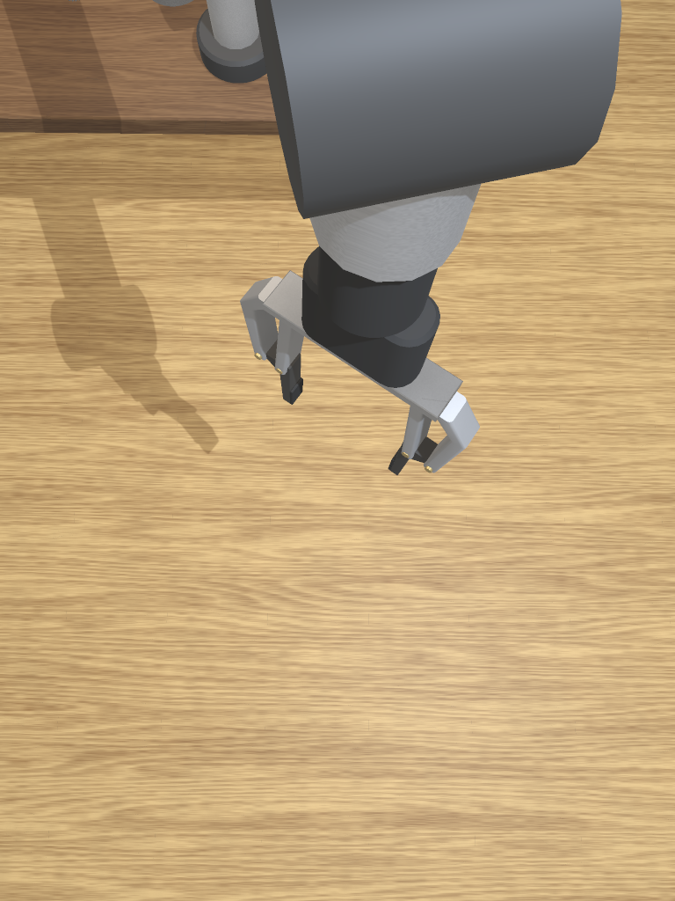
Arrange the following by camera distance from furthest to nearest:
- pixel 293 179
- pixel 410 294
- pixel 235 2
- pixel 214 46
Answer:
pixel 214 46
pixel 235 2
pixel 410 294
pixel 293 179

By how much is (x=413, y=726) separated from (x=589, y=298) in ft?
2.816

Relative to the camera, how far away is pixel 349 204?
20.0cm

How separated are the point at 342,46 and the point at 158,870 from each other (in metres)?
1.382

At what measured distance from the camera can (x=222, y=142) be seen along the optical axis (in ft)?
5.067

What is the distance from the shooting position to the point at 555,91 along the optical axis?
0.579 feet

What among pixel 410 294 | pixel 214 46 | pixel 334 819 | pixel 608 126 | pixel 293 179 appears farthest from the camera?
pixel 608 126

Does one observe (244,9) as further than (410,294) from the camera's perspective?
Yes

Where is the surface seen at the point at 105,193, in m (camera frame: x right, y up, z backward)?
(-0.461, 0.509, -1.520)

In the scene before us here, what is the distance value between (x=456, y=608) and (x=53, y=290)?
966 millimetres

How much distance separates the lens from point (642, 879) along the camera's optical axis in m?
1.267

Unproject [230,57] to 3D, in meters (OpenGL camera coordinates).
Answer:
(-0.119, 0.437, -0.854)

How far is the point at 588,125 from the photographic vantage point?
0.187 m

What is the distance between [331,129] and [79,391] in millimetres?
1352

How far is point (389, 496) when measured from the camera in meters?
1.397

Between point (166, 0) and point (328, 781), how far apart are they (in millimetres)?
1171

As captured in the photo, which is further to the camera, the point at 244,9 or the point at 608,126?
the point at 608,126

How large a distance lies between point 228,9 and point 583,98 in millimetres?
747

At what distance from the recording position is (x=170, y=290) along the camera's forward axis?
147.8 centimetres

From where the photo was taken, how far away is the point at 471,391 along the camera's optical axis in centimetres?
143.8

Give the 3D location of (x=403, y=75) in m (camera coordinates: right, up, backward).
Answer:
(0.015, 0.082, -0.169)

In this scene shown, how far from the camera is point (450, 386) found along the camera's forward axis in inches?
14.00
